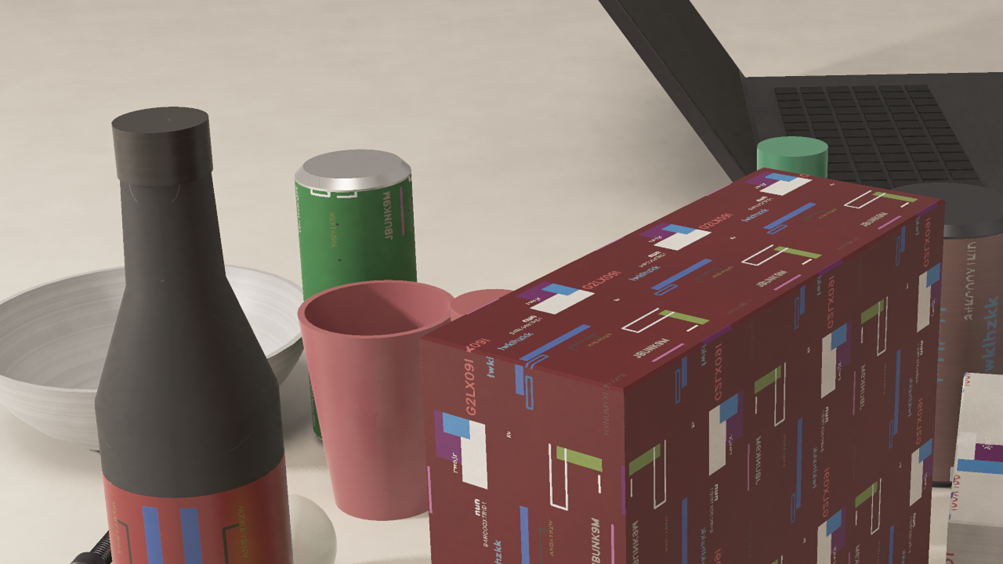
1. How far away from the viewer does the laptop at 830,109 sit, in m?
1.394 meters
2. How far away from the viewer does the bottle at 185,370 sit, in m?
0.620 meters
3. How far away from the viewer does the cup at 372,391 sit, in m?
0.828 meters
